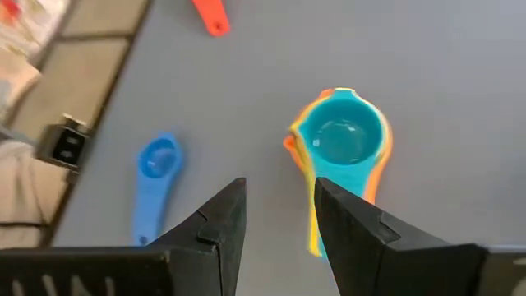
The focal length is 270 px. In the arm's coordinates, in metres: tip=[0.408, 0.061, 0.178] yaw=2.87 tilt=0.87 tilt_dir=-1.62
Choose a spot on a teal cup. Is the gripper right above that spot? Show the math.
Teal cup: pixel (340, 138)
Going straight down, the gripper lands at: (315, 249)
Gap right in the picture ≈ 0.034 m
Gap up in the picture ≈ 0.091 m
Picture right, in the arm's axes = (cos(yaw), sin(yaw)) = (cos(2.87), sin(2.87)) = (-0.963, 0.268)
Picture up, in the arm's axes = (-sin(yaw), cos(yaw)) = (-0.268, -0.963)
Move = gap right × picture right + gap up × picture up = 0.034 × (-0.963, 0.268) + 0.091 × (-0.268, -0.963) = (-0.057, -0.079) m
New position = tip + move = (0.408, 0.061) + (-0.057, -0.079) = (0.351, -0.018) m
Distance to move = √((-0.057)² + (-0.079)²) = 0.097 m
Lined up (within 0.02 m)? 0.097 ≥ 0.02, so no
